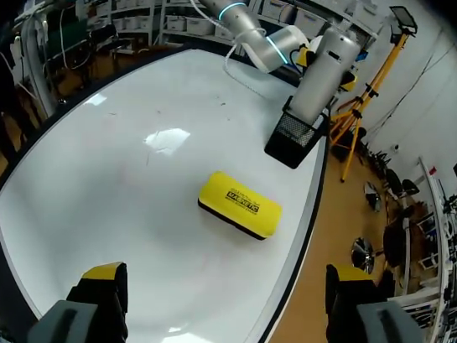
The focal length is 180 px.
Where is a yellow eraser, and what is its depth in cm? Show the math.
Pixel: (225, 198)
Edges: (203, 185), (276, 226)
Size in pixels = sqrt((276 - 203)^2 + (226 - 185)^2) = 84 px
Physical size ≈ 10.9 cm
Distance = focal length * physical size / size in pixels = 180 * 10.9 / 84 = 23.4 cm
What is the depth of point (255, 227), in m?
0.216
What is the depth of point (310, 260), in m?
1.054
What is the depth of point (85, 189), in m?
0.213
